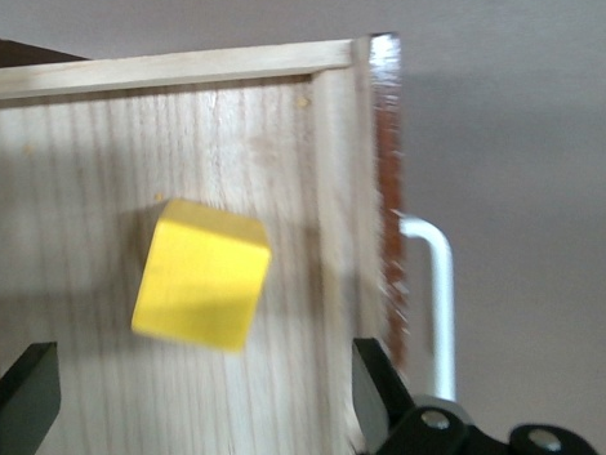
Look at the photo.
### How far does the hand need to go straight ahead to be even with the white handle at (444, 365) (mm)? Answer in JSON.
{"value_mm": 65}

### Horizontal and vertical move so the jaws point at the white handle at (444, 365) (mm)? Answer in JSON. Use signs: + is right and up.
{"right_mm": 108, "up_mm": -41}

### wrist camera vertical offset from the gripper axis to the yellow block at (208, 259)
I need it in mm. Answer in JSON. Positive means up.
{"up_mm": 16}

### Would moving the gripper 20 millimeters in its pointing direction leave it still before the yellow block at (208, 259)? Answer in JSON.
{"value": true}

